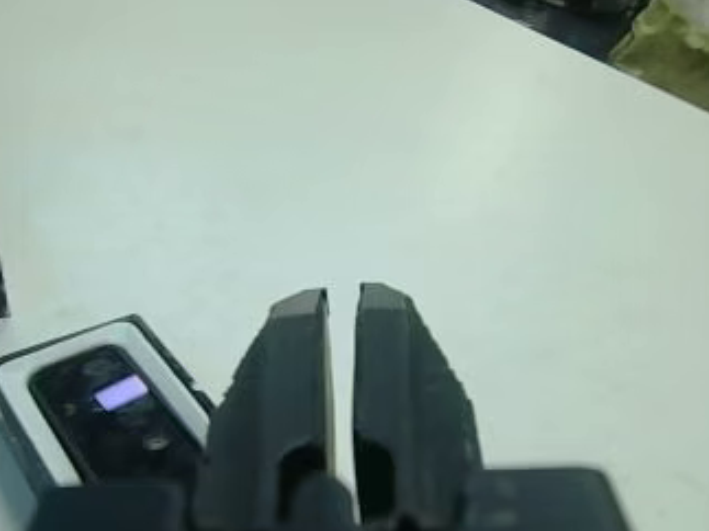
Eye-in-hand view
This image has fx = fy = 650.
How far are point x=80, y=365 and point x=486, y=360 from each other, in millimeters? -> Looks like 152 mm.
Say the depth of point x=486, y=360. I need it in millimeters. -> Close to 261 mm.
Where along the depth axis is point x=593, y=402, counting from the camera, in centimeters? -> Roughly 25.3 cm.
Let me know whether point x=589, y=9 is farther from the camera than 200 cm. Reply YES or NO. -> YES
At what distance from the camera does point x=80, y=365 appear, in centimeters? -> Looks like 18.9 cm.
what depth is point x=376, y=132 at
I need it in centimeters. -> Approximately 42.0 cm.
